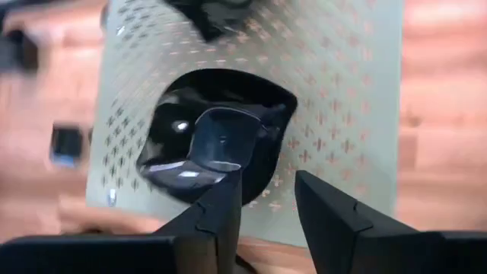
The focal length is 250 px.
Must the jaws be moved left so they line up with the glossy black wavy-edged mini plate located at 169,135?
yep

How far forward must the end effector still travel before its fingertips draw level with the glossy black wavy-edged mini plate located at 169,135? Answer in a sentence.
The glossy black wavy-edged mini plate located at 169,135 is 5.4 centimeters ahead.

